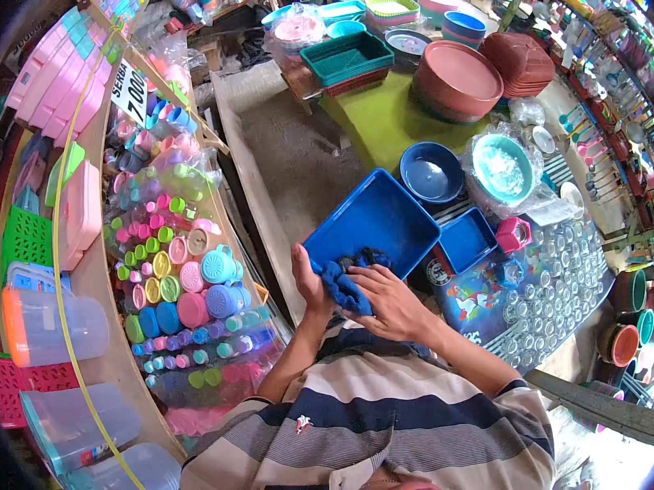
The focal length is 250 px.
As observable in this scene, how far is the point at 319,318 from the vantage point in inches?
16.79

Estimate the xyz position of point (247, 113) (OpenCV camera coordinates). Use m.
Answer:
(-0.696, -1.110, 1.867)

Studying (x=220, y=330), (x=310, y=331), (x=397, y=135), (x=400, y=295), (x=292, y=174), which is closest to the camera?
(x=400, y=295)

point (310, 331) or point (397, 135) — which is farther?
point (397, 135)

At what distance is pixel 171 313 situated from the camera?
0.709 metres

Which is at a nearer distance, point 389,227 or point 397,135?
point 389,227

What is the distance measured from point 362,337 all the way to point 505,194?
78.2 centimetres

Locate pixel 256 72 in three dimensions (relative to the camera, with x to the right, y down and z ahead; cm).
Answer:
(-72.7, -170.7, 200.7)

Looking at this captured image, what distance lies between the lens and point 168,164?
29.63 inches

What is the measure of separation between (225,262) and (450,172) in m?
0.918

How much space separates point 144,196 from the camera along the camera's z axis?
76.0 cm

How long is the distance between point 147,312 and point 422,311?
0.892 m

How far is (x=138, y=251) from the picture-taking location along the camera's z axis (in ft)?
2.386

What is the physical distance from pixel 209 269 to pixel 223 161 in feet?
3.637

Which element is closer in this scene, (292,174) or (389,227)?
(389,227)

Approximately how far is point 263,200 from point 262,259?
367 millimetres

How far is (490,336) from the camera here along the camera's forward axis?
0.862m

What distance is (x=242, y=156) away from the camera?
60.21 inches

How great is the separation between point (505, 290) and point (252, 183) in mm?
1467

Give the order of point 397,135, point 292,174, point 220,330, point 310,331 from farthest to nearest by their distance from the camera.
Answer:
point 292,174
point 397,135
point 220,330
point 310,331

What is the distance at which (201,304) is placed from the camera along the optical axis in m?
0.710

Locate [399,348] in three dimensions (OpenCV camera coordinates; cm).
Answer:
(12.6, 18.4, 40.6)

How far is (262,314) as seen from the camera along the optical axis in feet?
2.587
